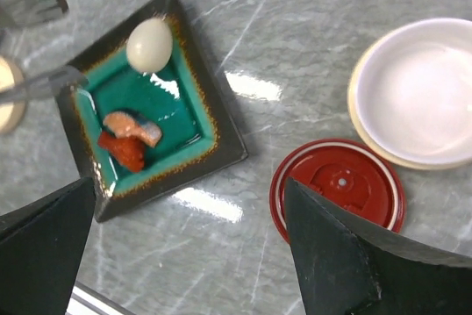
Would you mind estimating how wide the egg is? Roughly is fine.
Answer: 5 cm
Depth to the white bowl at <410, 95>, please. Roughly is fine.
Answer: 29 cm
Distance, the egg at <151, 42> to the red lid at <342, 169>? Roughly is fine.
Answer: 23 cm
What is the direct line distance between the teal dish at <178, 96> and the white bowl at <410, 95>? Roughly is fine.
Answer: 23 cm
